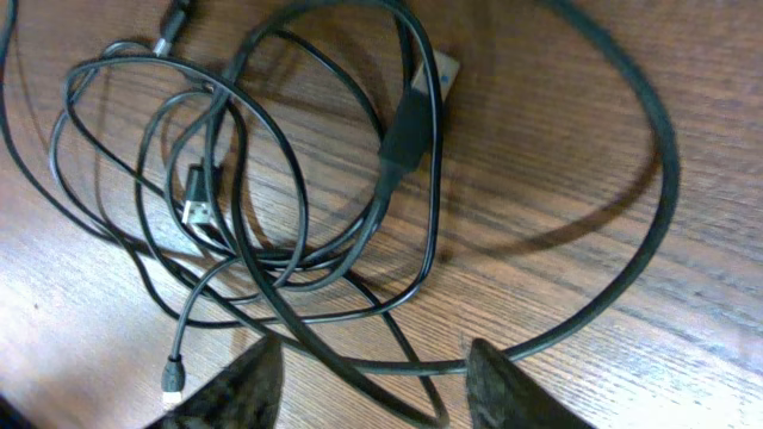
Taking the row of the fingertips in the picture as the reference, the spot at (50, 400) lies below it.
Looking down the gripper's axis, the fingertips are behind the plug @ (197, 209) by 99 millimeters.
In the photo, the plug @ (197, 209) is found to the left of the gripper.
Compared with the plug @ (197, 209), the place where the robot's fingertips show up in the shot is lower.
